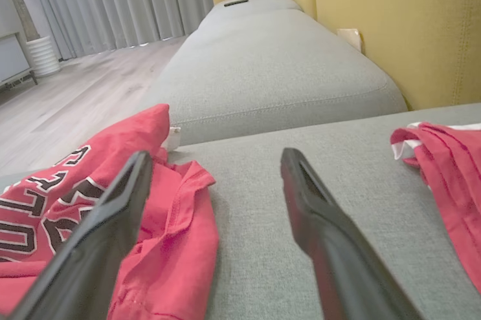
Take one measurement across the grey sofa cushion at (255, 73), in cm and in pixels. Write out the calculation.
Actual size ≈ 49.3 cm
Edge pixels: (150, 89), (364, 57)
Size in pixels = √((364 − 150)² + (89 − 57)²) = 216 px
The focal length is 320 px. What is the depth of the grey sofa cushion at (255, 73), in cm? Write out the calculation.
Depth = focal length × actual size / size in pixels = 320 × 49.3 / 216 = 73.0 cm
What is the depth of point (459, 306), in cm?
17.3
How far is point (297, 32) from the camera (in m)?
0.942
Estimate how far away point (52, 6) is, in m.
3.682
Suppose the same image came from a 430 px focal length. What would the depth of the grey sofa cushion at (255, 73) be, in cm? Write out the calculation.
Depth = focal length × actual size / size in pixels = 430 × 49.3 / 216 = 98.1 cm
